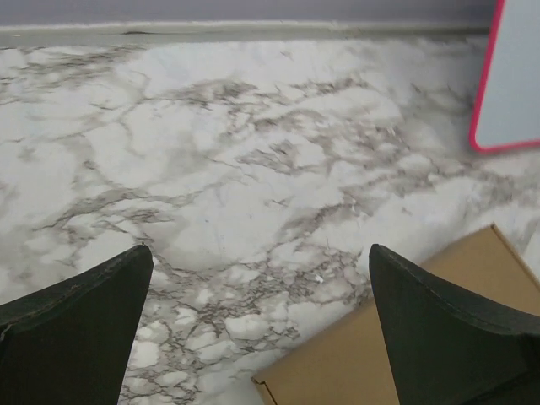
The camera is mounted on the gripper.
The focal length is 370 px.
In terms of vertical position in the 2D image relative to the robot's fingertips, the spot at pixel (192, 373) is further down.
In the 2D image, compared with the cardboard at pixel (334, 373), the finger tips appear higher.
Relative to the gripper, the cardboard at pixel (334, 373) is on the right.
